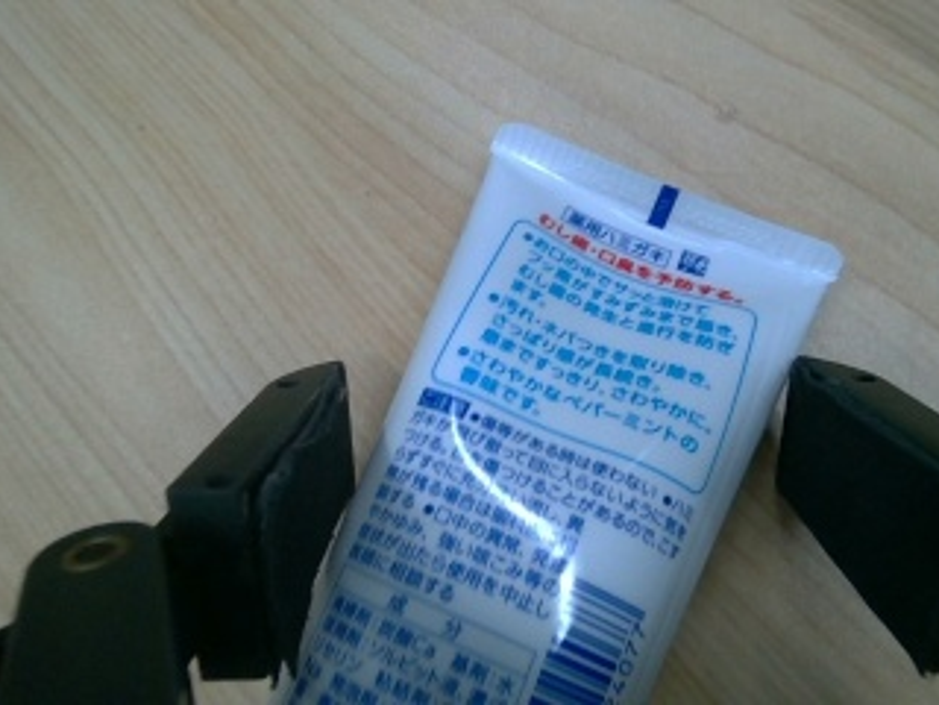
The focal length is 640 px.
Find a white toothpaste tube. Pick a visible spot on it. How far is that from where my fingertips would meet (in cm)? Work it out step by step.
Where the fingertips would meet: pixel (562, 389), depth ~ 11.2 cm
White toothpaste tube: pixel (629, 301), depth ~ 10.3 cm
Ahead = object depth - fingertip depth = 10.3 - 11.2 = -0.9 cm
Right of the fingertips ~ 1.0 cm
Down from the fingertips ~ -1.5 cm
Distance = sqrt(ahead**2 + right**2 + down**2) = sqrt((-0.9)**2 + 1.0**2 + (-1.5)**2) = 2.0 cm
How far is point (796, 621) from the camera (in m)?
0.100
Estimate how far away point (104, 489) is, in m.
0.109
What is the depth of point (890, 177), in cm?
11.5
